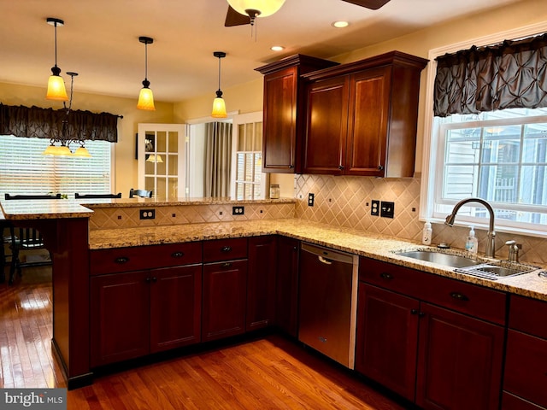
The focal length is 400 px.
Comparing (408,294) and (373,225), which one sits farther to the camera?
(373,225)

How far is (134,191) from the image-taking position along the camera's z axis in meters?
5.82

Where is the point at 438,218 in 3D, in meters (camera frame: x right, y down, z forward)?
(1.20, 0.10, 2.92)

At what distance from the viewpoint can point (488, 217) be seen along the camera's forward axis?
106 inches

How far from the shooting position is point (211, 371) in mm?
2793

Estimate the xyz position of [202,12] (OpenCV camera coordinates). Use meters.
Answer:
(-0.48, -1.31, 2.75)

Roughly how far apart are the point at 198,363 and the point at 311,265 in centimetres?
107

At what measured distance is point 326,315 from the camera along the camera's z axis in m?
2.86

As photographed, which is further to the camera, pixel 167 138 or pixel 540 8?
pixel 167 138

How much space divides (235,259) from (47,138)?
163 inches

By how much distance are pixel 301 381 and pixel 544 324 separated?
152 centimetres

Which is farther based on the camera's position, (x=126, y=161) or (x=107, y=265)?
(x=126, y=161)

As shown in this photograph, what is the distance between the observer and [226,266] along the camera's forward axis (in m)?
3.05

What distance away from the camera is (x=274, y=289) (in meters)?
3.33

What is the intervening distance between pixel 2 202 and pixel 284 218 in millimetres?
2354

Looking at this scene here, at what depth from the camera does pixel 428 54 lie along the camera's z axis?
2.91m

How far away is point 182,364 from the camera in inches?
113

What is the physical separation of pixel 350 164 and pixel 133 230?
5.69 ft

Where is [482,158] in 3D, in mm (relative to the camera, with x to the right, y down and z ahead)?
(1415, -315, 2736)

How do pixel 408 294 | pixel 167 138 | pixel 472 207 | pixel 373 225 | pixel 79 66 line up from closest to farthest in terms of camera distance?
1. pixel 408 294
2. pixel 472 207
3. pixel 373 225
4. pixel 79 66
5. pixel 167 138

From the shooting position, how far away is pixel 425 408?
2264 mm

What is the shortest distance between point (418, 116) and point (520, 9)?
2.85ft

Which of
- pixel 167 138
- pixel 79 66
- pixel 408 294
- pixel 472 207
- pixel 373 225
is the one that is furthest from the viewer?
pixel 167 138
